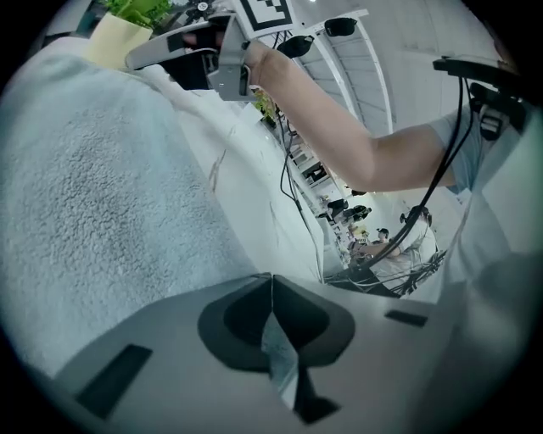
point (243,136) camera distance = 318 mm
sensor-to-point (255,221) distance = 182 mm
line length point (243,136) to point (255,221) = 271 mm
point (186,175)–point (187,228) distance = 60 mm
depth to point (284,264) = 187 mm
